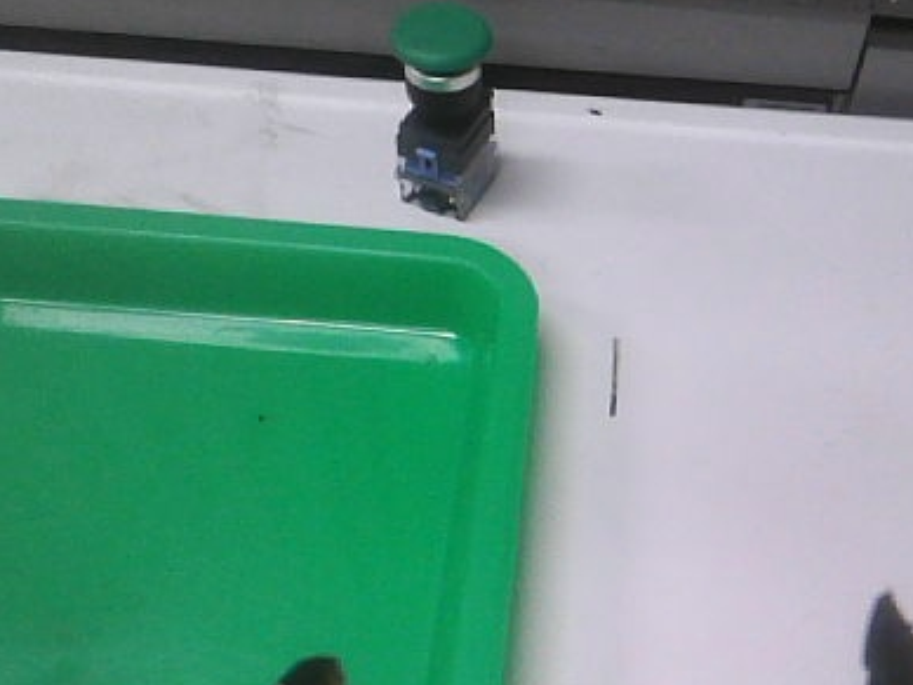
### What would you say the width of the green button at <443, 38> is?
The green button at <443, 38>: about 0.036 m.

